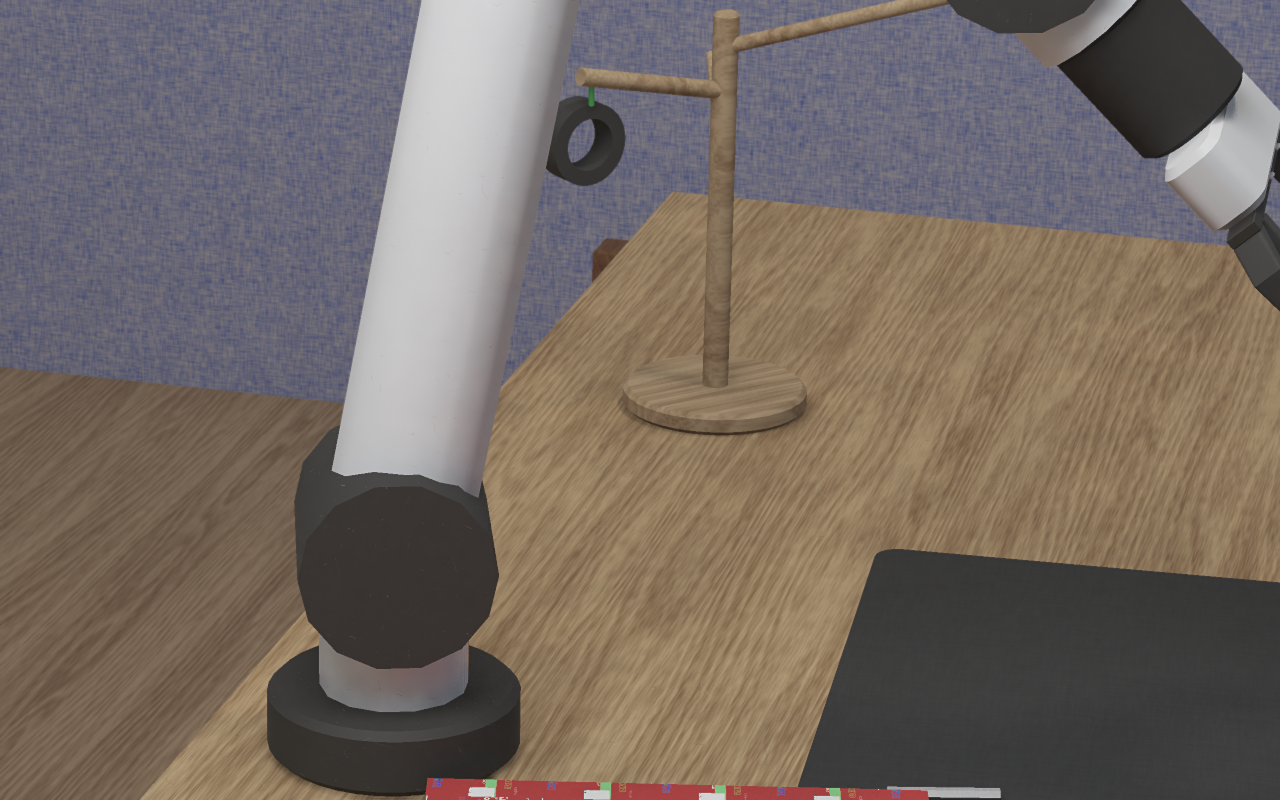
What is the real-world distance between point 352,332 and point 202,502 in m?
0.401

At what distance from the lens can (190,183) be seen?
515.1 cm

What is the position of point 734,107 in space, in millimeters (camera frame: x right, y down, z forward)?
(57, -177, 2445)

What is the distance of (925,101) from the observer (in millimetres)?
4887

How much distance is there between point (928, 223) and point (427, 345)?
39.70 inches

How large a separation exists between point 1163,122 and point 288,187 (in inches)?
127.94

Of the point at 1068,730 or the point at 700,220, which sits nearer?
the point at 1068,730

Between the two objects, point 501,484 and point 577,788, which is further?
point 501,484

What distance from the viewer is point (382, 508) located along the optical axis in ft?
6.347

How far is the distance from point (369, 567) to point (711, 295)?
585mm

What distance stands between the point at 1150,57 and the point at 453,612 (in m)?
0.430

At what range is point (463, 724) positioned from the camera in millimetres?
1979

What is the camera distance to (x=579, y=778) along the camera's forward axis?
2004 millimetres

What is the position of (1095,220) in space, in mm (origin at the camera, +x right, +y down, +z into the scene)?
(552, -217, 4886)

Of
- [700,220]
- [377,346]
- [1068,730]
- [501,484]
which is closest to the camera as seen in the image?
[377,346]

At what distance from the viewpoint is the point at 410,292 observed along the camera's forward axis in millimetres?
1920

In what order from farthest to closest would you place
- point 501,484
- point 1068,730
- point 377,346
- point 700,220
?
point 700,220, point 501,484, point 1068,730, point 377,346

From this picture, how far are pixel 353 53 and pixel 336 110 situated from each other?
79 millimetres

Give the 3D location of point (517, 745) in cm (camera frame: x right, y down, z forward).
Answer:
(-6.1, 17.3, 202.4)

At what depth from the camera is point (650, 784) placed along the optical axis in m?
1.964

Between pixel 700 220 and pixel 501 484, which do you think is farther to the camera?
pixel 700 220

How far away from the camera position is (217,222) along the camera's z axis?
516.0 centimetres

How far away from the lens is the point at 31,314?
526.6cm
